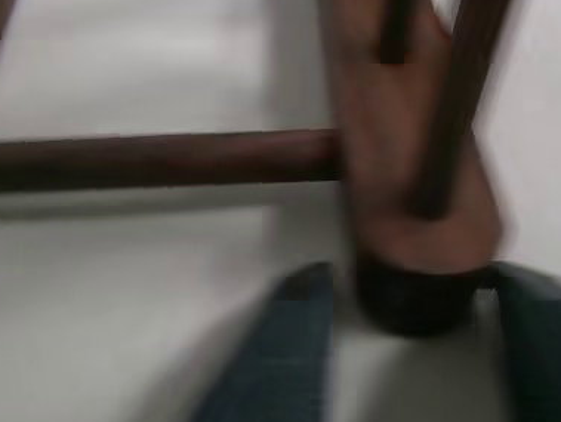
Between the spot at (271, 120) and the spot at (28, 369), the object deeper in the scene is the spot at (271, 120).
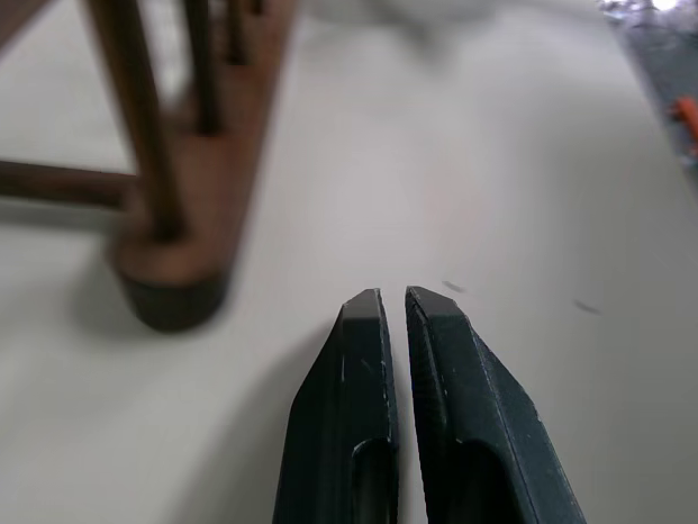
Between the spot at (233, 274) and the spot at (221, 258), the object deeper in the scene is the spot at (233, 274).
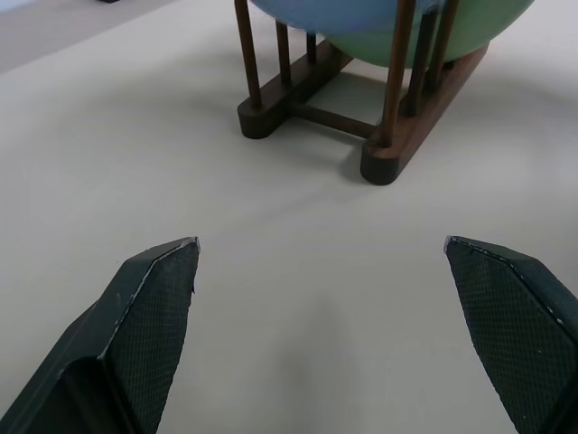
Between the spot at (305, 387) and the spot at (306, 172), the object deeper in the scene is the spot at (306, 172).
